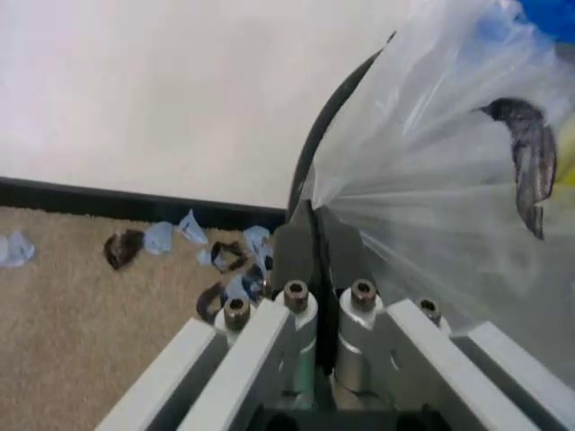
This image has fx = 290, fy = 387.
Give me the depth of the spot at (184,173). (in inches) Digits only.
19.9

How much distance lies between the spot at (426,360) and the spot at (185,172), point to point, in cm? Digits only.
49.3

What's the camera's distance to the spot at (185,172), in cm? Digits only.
50.5

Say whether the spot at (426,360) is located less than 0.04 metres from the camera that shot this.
No

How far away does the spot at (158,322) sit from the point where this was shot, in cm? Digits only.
45.7

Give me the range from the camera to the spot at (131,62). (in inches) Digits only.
15.8

